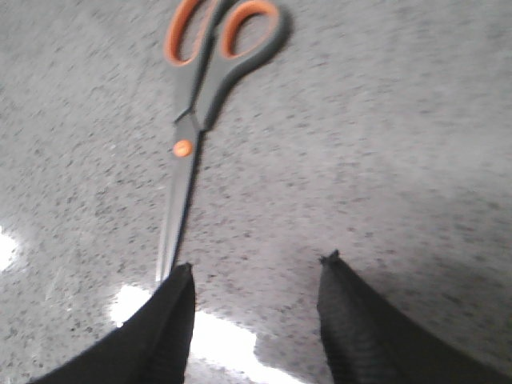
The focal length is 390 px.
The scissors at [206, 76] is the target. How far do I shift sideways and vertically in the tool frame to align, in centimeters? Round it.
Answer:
Move 3 centimeters left and 5 centimeters up.
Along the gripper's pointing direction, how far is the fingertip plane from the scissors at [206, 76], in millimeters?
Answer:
149 millimeters more.
